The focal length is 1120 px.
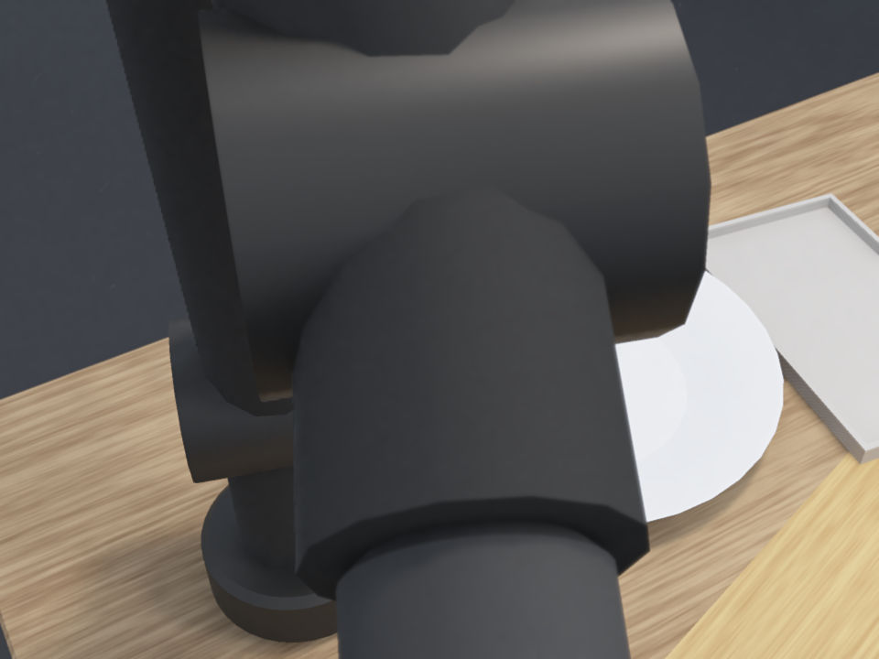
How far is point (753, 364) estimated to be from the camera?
624 millimetres

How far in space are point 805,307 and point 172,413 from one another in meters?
0.379

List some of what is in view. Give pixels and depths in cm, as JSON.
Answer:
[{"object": "tray", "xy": [813, 306], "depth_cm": 68.1}]

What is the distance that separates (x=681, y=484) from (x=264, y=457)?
22.9 centimetres

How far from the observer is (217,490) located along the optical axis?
587 mm

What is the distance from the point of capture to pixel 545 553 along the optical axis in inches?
5.75

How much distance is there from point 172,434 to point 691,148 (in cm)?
48.8

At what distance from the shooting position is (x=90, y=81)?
207.5 cm

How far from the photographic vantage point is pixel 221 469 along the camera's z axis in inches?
17.46

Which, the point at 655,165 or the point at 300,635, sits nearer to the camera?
the point at 655,165

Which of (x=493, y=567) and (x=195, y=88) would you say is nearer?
(x=493, y=567)

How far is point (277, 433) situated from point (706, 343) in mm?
304

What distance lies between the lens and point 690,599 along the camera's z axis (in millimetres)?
537

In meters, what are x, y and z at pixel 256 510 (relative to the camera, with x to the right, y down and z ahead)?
(-0.079, 0.078, 0.483)

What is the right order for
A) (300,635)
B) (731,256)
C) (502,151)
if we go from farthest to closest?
(731,256), (300,635), (502,151)

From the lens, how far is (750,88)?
6.675 feet

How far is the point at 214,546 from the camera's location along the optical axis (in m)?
0.519

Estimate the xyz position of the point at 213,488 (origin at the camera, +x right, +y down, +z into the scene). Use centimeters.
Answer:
(-11.8, 8.3, 58.8)
